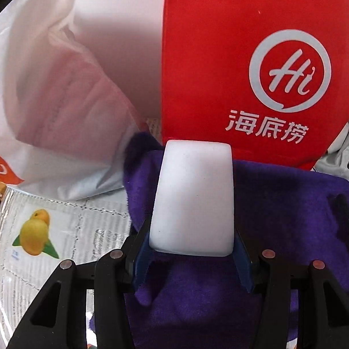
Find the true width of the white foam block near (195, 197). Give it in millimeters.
About 47 millimeters

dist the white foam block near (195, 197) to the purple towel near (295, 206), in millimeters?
About 186 millimeters

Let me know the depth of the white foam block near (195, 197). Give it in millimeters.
About 104 millimeters

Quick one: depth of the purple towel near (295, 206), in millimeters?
About 217 millimeters

